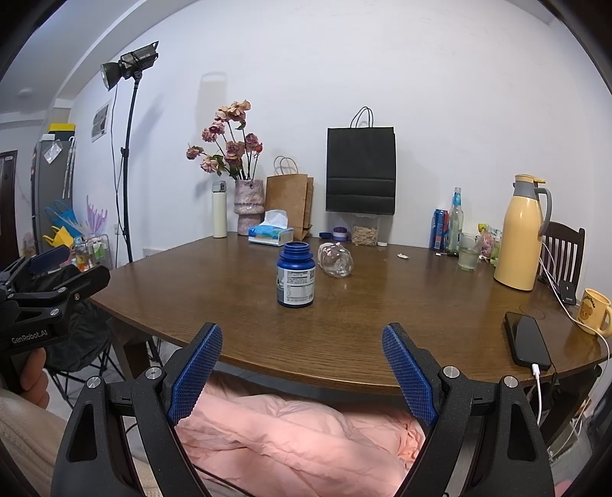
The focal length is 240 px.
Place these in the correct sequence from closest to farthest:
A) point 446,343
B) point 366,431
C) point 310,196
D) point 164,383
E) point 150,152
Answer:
1. point 164,383
2. point 366,431
3. point 446,343
4. point 310,196
5. point 150,152

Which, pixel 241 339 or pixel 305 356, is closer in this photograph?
pixel 305 356

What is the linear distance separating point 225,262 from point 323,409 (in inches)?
18.20

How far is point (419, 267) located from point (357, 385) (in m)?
0.496

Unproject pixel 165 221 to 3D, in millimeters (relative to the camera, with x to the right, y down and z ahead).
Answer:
(-831, -225, 1238)

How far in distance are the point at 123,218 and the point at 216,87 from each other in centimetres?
114.5

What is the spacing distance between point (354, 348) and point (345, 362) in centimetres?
3.0

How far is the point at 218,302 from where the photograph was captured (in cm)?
38.5

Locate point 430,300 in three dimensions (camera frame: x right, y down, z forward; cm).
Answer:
(25.0, 8.1, 40.7)

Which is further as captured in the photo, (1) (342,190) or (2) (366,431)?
(1) (342,190)

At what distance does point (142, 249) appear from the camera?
1358mm

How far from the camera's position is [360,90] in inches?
31.16

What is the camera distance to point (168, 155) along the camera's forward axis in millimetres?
1122

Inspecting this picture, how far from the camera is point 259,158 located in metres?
0.990

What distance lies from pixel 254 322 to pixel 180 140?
1.234 metres

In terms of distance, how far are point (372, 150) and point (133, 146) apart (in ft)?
5.067

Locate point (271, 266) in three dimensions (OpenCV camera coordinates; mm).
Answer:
(-78, 19, 588)

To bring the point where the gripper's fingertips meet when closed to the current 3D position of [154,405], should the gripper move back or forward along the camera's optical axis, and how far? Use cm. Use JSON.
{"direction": "back", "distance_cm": 7.8}

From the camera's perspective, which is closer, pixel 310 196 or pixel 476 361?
pixel 476 361

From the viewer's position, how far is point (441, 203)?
0.827m

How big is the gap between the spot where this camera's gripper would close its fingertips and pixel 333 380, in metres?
0.133

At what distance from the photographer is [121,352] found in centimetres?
44.7

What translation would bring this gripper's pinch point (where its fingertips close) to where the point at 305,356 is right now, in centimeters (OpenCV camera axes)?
(0.2, 7.8, 13.1)

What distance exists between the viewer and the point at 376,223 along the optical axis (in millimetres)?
855

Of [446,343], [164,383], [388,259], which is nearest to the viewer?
[164,383]

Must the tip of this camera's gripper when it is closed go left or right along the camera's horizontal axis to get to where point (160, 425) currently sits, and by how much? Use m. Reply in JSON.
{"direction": "left", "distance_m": 0.041}

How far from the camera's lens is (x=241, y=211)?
3.106ft
